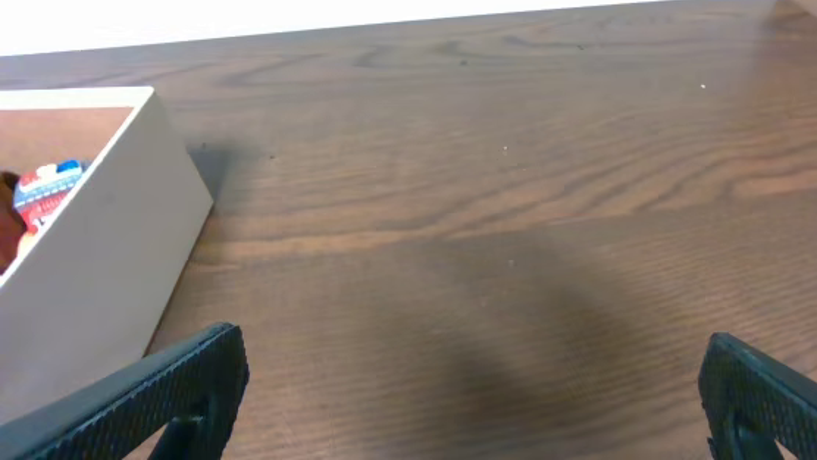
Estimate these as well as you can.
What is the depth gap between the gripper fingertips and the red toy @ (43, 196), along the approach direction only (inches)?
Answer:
approx. 6.6 in
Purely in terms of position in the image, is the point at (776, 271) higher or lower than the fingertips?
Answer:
higher
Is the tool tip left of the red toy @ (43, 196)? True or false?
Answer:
false
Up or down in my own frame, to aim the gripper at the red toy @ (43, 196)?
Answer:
down
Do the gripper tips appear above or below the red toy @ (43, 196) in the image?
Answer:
below
